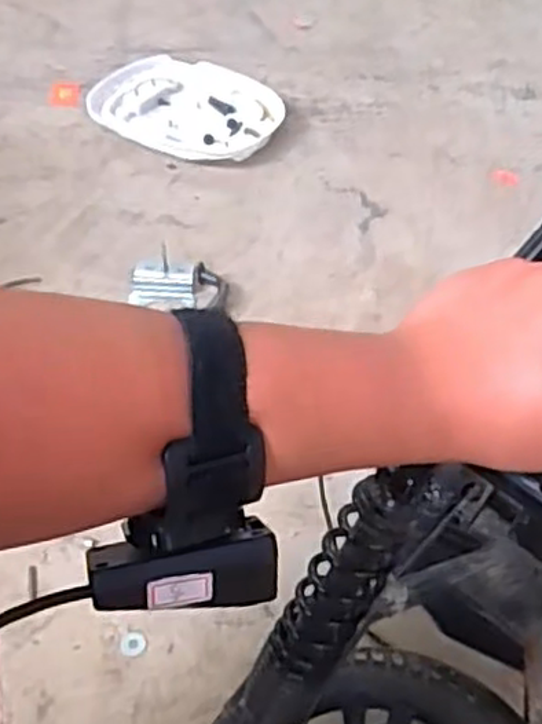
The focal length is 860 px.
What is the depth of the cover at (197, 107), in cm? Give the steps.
Opposite edges: (101, 78), (270, 139)
Real size: about 34.5 cm
Size in the image = sqrt((270 - 101)^2 + (139 - 78)^2) = 180 px
Depth = focal length * real size / size in the image = 860 * 34.5 / 180 = 164.8 cm
